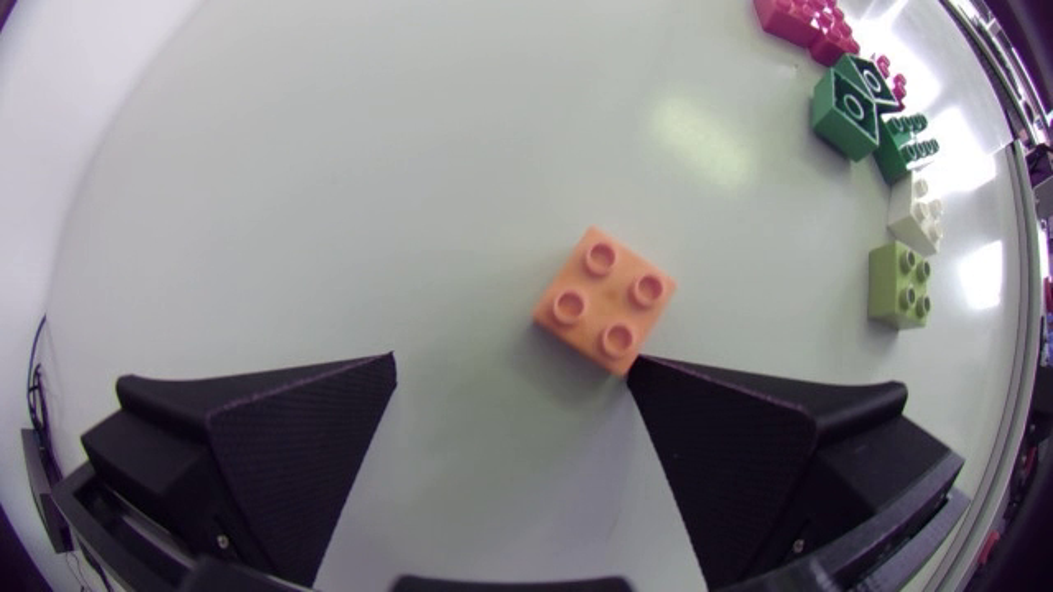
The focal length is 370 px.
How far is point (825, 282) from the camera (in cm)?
11.0
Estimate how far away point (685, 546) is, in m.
0.096
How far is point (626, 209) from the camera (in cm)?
12.4
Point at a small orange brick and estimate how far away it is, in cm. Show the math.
Pixel: (604, 298)
Edges: (574, 348), (636, 255)
Apparent size = sqrt((636 - 574)**2 + (348 - 255)**2) = 112 px
Real size ~ 3.0 cm
Distance from the camera = focal length * real size / apparent size = 370 * 3.0 / 112 = 9.9 cm
